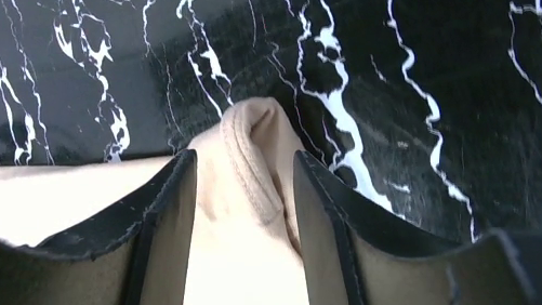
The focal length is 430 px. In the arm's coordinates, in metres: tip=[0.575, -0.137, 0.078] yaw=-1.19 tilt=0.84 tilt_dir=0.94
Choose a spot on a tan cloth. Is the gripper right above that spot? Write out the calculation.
Tan cloth: pixel (246, 294)
Spot straight below the gripper: (313, 121)
Offset right in the image ≈ -0.033 m
Offset up in the image ≈ -0.100 m
Image right, in the arm's axes = (cos(yaw), sin(yaw)) = (cos(-1.19), sin(-1.19)) = (0.372, -0.928)
Image up, in the arm's axes = (-sin(yaw), cos(yaw)) = (0.928, 0.372)
Move = offset right * image right + offset up * image up = -0.033 * (0.372, -0.928) + (-0.100) * (0.928, 0.372) = (-0.105, -0.007) m
Target = tip + move = (0.575, -0.137) + (-0.105, -0.007) = (0.470, -0.144) m
Length of the move = sqrt((-0.105)^2 + (-0.007)^2) = 0.105 m
Lined up (within 0.02 m)? 0.105 >= 0.02, so no
